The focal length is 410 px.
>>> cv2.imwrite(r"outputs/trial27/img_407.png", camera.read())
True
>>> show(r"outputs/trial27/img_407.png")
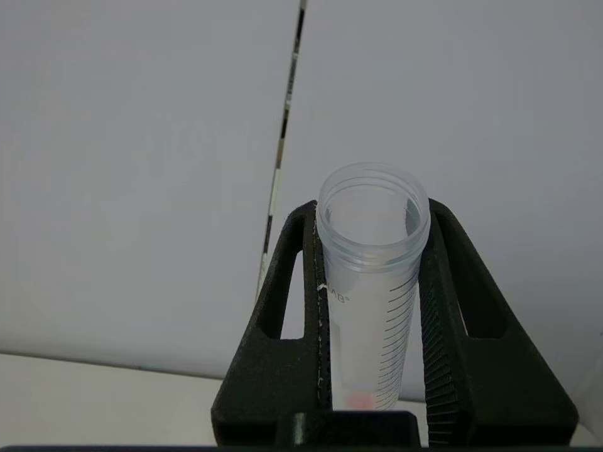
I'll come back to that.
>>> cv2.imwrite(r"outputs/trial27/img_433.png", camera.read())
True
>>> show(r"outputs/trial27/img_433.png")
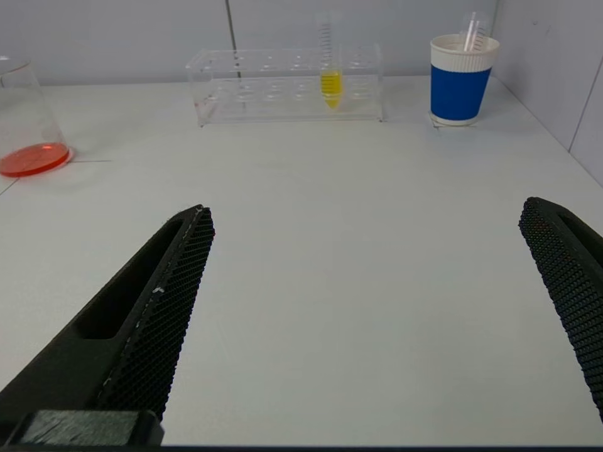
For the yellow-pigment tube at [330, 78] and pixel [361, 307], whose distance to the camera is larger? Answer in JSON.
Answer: {"result": "yellow-pigment tube at [330, 78]"}
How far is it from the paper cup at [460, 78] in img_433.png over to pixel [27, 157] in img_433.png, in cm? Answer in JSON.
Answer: {"result_cm": 47.2}
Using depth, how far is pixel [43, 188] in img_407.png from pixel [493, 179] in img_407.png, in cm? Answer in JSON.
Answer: {"result_cm": 37.9}
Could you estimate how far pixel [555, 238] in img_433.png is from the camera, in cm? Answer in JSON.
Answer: {"result_cm": 9.8}
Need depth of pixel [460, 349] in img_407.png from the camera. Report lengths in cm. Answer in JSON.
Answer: {"result_cm": 10.2}
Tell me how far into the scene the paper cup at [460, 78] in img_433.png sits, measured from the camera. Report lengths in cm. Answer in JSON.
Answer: {"result_cm": 44.8}
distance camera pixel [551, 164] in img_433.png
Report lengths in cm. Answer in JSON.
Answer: {"result_cm": 40.2}
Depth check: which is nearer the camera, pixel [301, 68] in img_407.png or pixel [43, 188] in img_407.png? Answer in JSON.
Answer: {"result": "pixel [301, 68] in img_407.png"}
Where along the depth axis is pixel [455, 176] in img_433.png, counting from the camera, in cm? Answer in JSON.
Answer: {"result_cm": 39.7}
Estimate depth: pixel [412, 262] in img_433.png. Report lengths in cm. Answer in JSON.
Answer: {"result_cm": 30.2}
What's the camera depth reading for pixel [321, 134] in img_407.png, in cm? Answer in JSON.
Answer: {"result_cm": 32.5}
